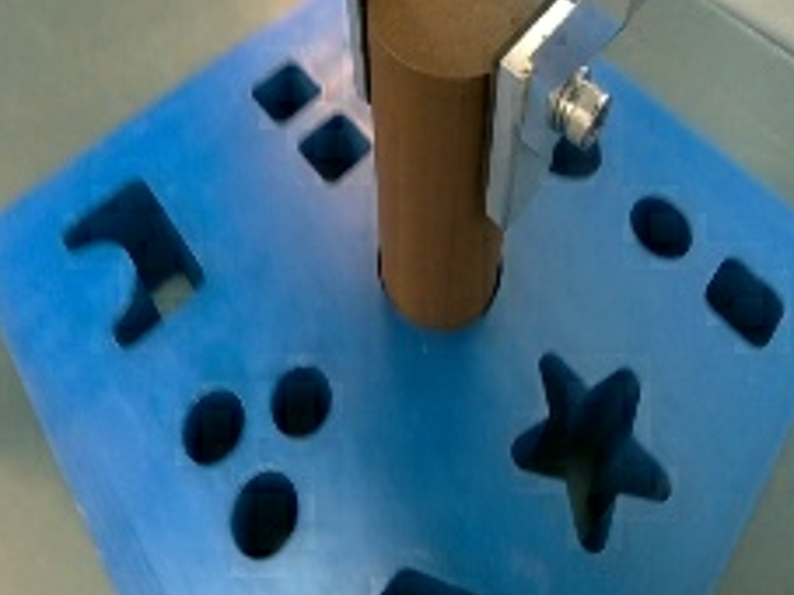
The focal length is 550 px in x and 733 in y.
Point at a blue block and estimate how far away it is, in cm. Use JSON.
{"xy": [267, 463], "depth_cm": 16.0}
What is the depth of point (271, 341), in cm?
17.8
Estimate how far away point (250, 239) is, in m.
0.20
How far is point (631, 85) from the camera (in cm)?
23.7
